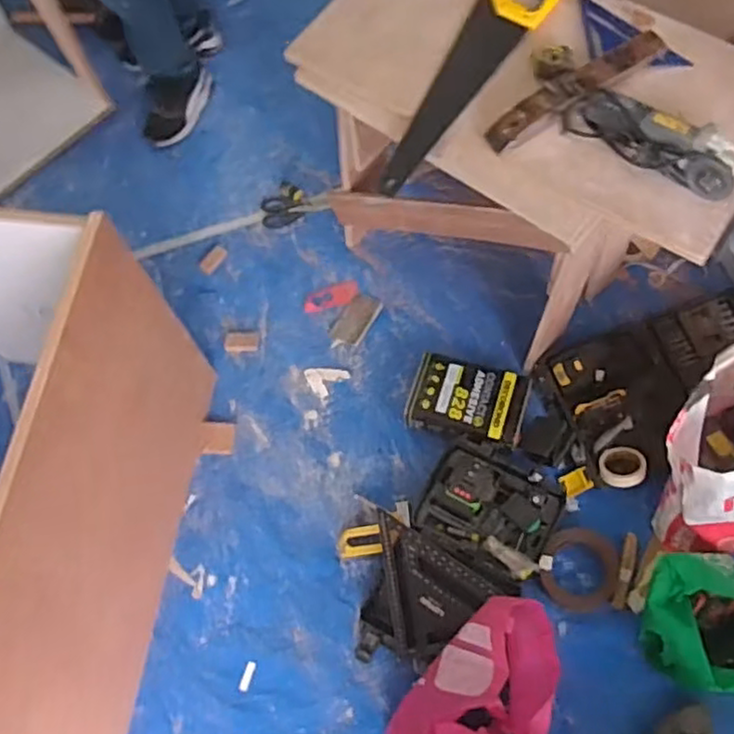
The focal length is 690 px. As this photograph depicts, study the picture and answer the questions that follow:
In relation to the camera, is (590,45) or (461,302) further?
(461,302)

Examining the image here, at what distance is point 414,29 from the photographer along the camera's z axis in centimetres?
128.2

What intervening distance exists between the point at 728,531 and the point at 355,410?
31.73 inches

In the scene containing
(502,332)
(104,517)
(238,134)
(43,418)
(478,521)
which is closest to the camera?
(43,418)

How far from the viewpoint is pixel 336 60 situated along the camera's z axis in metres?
1.27

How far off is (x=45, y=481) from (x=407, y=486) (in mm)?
703

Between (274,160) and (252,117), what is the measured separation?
0.14m

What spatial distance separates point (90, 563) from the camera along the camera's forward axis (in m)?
1.15

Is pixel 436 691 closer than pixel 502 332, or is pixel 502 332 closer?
pixel 436 691

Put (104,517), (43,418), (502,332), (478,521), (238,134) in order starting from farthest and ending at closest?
(238,134) > (502,332) > (478,521) > (104,517) > (43,418)

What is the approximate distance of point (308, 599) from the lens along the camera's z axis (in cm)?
137.2

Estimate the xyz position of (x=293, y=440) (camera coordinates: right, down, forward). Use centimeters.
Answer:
(-15.6, 16.6, 154.0)

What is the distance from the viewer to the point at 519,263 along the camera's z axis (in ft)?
5.54

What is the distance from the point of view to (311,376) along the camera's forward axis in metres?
1.61

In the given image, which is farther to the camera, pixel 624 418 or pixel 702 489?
pixel 624 418

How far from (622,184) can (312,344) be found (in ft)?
2.60

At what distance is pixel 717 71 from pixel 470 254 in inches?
27.42

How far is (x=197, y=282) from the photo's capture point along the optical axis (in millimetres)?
1737

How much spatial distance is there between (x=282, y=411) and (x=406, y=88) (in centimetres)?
71.7

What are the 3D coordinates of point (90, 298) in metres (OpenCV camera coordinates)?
(-0.410, -0.099, 1.101)

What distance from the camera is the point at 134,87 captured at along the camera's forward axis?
1.98 m

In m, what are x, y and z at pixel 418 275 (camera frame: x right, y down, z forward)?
(0.132, -0.221, 1.712)

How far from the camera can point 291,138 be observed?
1.84 meters
